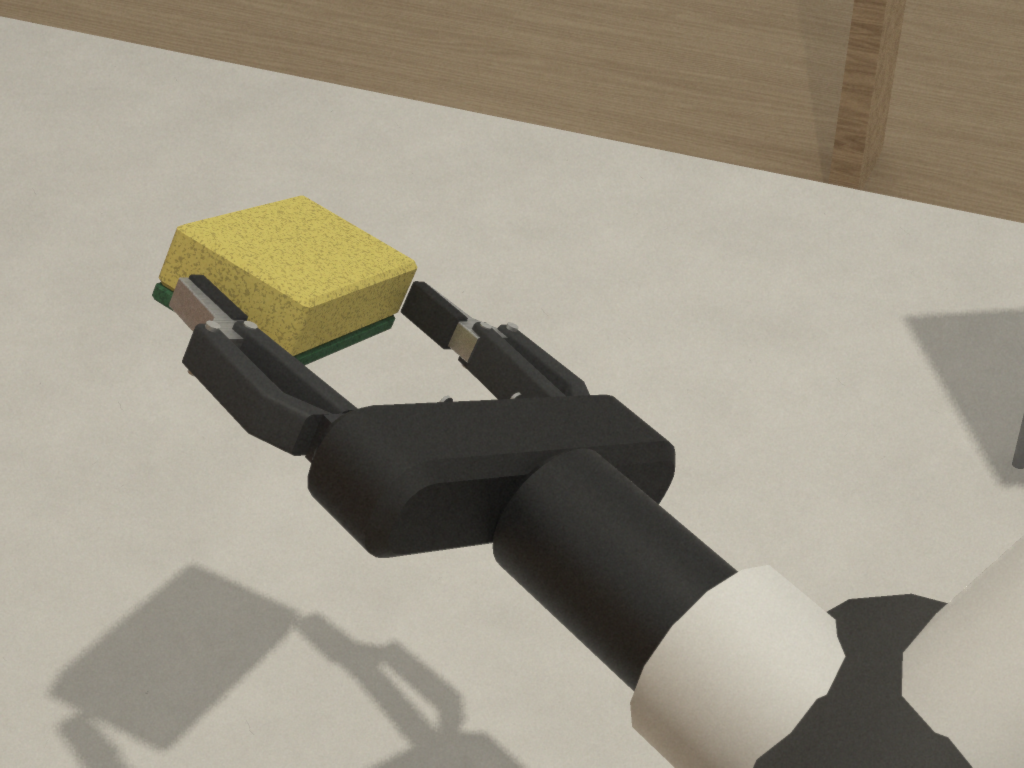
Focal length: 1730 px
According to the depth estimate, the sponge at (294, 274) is 58cm from the camera.
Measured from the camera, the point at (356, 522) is 50cm away.
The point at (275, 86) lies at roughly 128cm from the camera.
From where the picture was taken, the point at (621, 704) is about 79cm away.
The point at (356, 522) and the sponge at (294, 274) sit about 12cm from each other.
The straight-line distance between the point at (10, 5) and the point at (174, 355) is 257cm.
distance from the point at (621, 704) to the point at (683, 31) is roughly 266cm
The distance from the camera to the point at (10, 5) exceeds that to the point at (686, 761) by 287cm.
